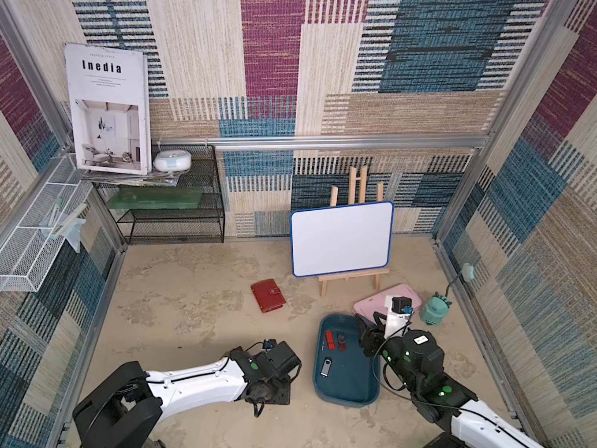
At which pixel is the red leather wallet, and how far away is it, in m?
(270, 299), 1.058 m
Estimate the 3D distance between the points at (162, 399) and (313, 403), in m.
0.505
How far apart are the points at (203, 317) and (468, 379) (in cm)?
76.5
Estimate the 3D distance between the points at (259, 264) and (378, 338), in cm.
54.7
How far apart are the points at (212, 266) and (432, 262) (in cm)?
76.8
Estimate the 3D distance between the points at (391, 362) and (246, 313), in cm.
48.3
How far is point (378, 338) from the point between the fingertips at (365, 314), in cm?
10.7
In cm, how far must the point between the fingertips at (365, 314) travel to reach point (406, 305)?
14.3
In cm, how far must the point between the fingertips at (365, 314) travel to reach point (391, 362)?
14.9
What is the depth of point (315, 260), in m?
0.990
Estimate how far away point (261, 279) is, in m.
1.111
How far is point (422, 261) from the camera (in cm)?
116.6
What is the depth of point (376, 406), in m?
0.856
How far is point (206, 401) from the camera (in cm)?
53.9
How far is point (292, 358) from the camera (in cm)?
68.2
